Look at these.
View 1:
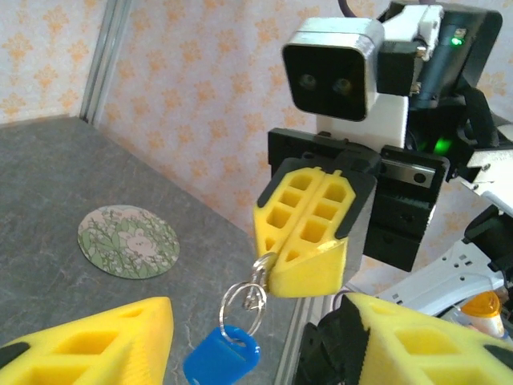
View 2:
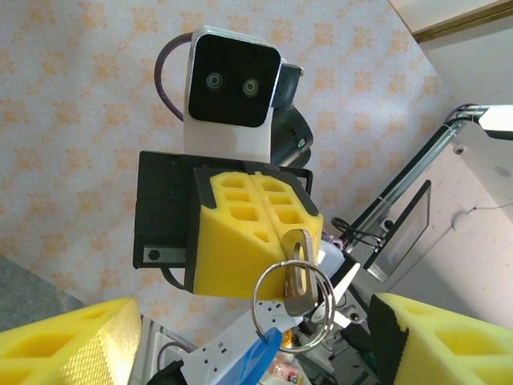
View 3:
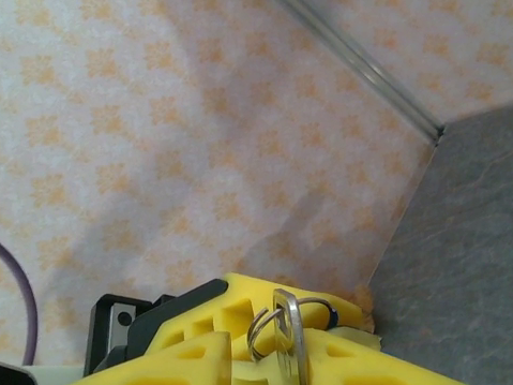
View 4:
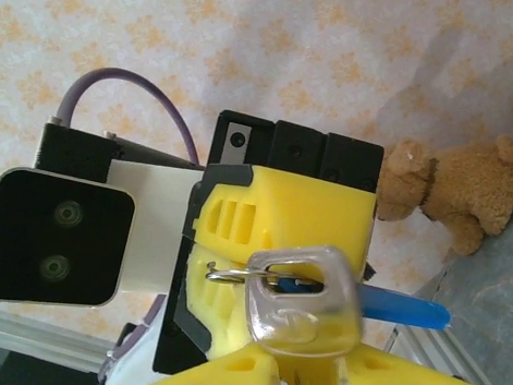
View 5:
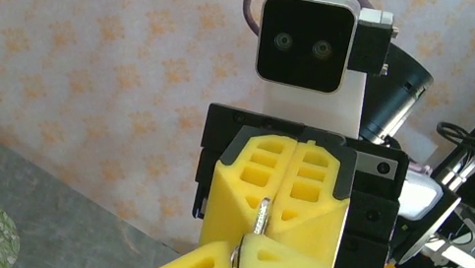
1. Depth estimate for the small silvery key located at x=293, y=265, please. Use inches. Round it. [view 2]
The small silvery key located at x=293, y=265 sits about 4 inches away.
